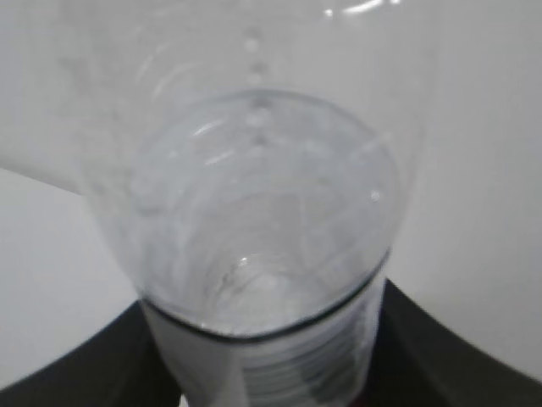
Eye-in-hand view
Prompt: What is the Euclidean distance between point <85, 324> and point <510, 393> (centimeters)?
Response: 36.4 cm.

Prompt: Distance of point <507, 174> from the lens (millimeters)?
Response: 469 mm.

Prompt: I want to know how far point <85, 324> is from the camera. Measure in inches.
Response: 14.0 in.

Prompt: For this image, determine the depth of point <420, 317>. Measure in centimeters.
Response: 8.6 cm.

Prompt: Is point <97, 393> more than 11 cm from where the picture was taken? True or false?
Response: False.

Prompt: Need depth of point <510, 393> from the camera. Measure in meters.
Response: 0.060 m.

